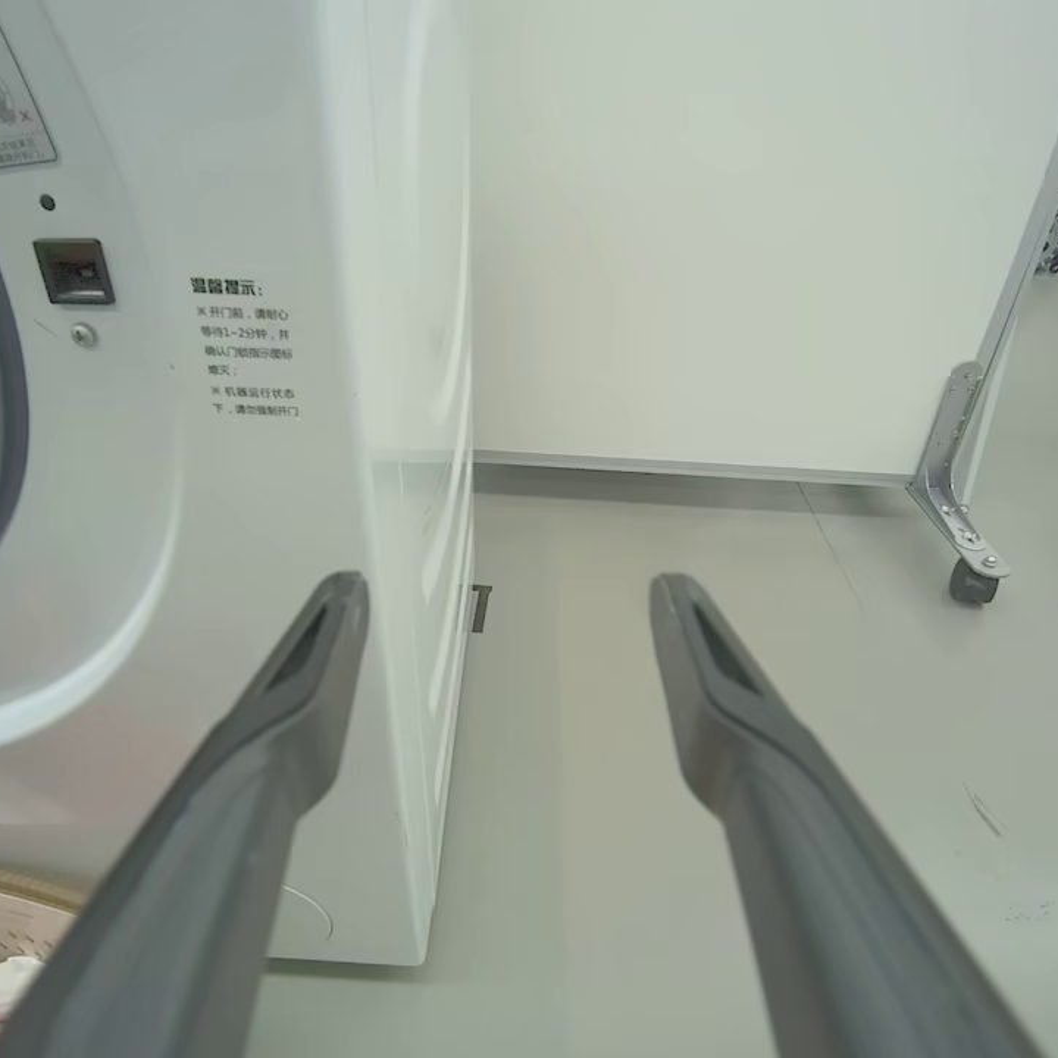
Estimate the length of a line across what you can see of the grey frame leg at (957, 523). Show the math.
Physical span ≈ 22.6 cm
Opposite edges: (942, 397), (967, 601)
Span in pixels = sqrt((967 - 942)^2 + (601 - 397)^2) = 206 px
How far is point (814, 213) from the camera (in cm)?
69.0
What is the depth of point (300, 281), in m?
0.20
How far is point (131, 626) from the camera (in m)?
0.28
